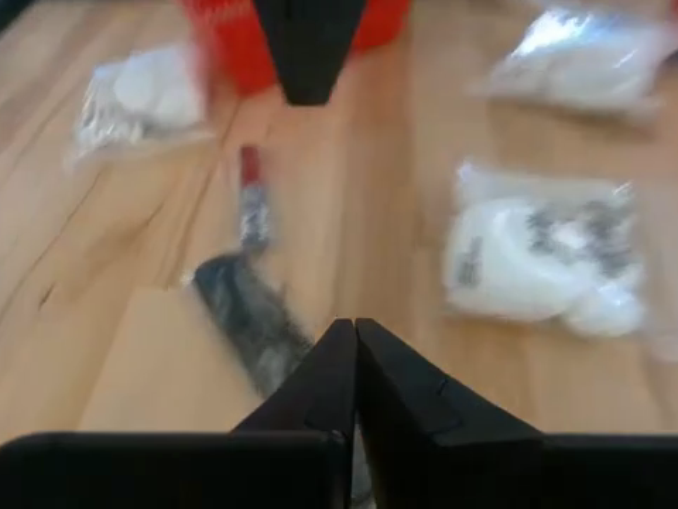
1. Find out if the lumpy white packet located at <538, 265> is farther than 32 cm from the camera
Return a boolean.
False
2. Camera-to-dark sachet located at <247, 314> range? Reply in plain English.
In camera coordinates, the dark sachet located at <247, 314> has a depth of 20.3 cm.
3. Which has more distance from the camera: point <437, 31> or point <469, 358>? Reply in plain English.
Comparing how far point <469, 358> and point <437, 31> are from the camera, the farther is point <437, 31>.
